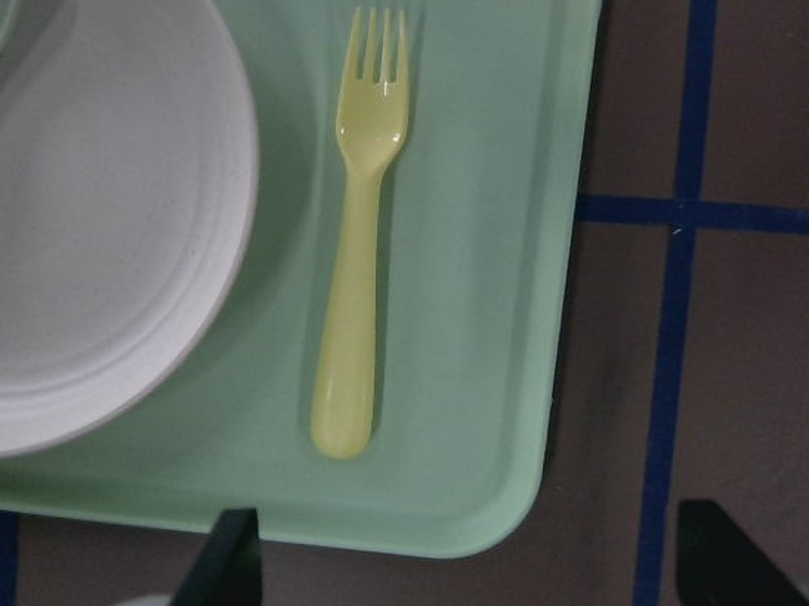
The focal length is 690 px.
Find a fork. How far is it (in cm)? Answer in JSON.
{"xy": [374, 92], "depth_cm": 24.4}
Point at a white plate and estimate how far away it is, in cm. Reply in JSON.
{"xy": [99, 158], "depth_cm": 24.4}
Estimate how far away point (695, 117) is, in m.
0.248
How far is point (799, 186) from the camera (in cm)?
24.9
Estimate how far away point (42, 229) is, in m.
0.246
